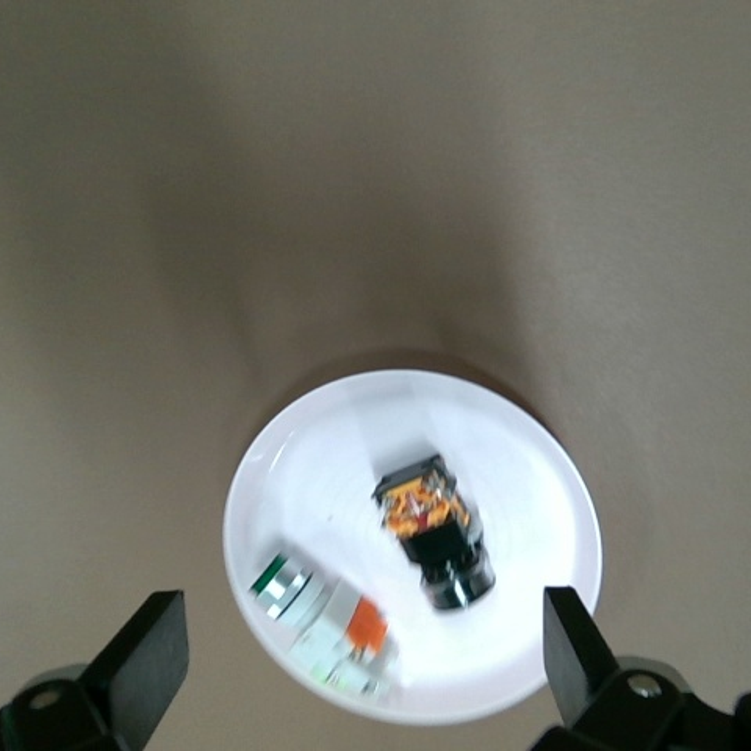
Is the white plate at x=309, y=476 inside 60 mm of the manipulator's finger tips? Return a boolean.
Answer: false
